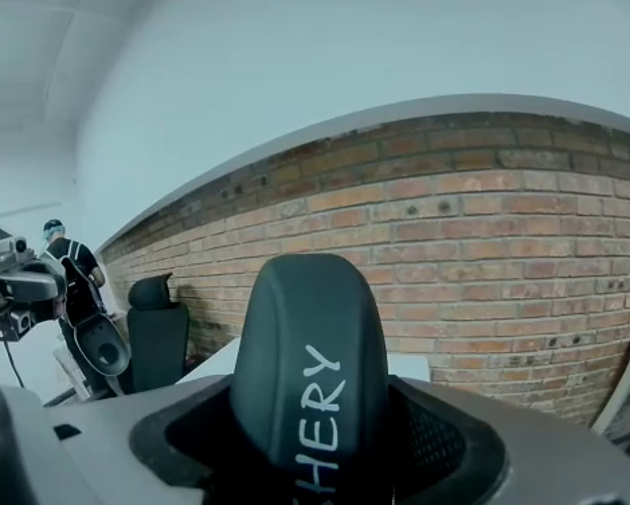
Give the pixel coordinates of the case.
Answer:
(309, 394)

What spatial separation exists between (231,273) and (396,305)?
2.153 ft

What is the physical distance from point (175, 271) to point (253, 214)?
0.680m

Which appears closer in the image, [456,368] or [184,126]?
[456,368]

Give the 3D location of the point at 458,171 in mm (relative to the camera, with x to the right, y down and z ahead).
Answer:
(368, -219, 457)

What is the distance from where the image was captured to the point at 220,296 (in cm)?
88.0

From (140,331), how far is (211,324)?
0.414m

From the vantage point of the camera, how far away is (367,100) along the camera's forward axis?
387 mm

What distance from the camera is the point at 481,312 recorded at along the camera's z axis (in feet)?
1.568

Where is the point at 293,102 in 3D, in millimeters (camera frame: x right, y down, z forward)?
(-50, -368, 448)

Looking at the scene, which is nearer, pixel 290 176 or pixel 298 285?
pixel 298 285

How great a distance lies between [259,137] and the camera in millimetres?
500

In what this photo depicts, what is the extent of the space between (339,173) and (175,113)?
0.652 meters

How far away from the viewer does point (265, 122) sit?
1.594 ft

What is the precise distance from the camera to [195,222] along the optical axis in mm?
862

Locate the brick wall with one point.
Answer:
[524, 245]

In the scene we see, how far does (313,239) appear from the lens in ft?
2.131

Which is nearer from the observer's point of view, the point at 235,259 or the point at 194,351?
the point at 235,259

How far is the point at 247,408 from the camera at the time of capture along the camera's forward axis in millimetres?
61
